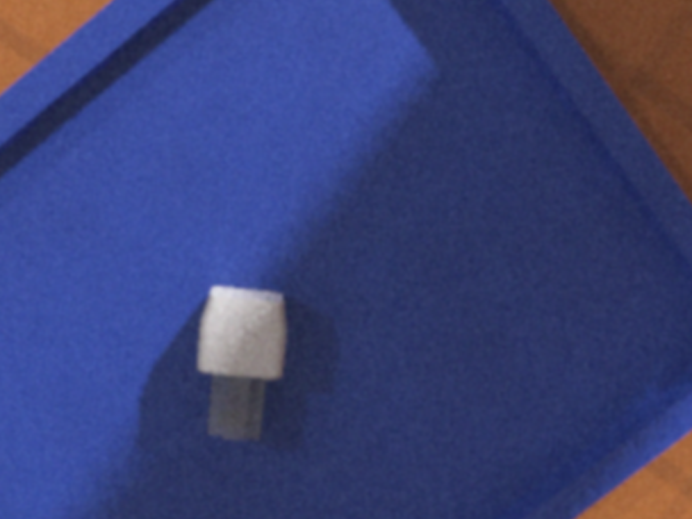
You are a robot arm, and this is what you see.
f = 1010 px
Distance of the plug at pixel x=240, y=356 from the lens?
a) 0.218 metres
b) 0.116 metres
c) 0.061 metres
a
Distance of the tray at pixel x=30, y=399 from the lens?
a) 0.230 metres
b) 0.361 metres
a
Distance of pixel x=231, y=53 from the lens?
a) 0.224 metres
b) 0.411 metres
a
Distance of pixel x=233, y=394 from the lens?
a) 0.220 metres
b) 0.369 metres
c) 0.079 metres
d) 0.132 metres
a
